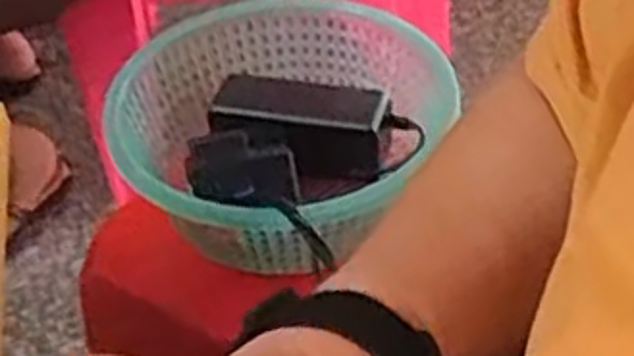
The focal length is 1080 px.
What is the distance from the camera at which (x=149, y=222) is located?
0.78 m

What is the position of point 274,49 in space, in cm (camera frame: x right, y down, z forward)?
(-3.1, -9.7, 82.5)

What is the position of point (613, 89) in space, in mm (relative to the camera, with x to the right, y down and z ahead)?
(87, -26, 313)

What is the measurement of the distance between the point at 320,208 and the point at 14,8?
1.383 feet

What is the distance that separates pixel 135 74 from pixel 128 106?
2.3 centimetres

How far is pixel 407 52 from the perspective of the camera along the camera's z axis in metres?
0.81

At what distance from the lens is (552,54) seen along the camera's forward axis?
408mm

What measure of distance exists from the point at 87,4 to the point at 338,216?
0.35 meters

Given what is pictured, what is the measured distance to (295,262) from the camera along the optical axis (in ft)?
2.37

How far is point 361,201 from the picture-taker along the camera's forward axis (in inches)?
26.52

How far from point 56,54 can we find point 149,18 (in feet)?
1.45

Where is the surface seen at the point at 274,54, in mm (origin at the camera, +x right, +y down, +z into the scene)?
(-32, -93, 828)

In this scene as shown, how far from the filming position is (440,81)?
79.9 centimetres

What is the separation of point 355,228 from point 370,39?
200 mm

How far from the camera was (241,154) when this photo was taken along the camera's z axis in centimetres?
73.0

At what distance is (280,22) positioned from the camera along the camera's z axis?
81.9 cm

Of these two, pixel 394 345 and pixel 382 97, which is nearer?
pixel 394 345

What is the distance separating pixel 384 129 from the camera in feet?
2.55

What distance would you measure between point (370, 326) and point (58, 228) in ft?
2.83
